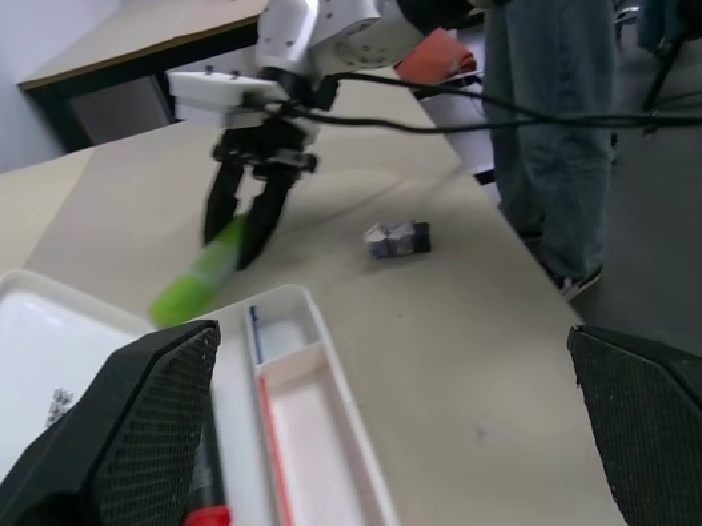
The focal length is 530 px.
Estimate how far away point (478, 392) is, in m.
0.25
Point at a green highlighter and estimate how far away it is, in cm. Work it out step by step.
Position in the image: (191, 292)
Edge pixels: (193, 263), (219, 288)
Apparent size = sqrt((219 - 193)^2 + (288 - 263)^2) = 36 px
Actual size ≈ 2.4 cm
Depth = focal length * actual size / apparent size = 530 * 2.4 / 36 = 35.3 cm
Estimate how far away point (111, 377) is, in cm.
7.1
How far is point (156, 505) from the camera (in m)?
0.07
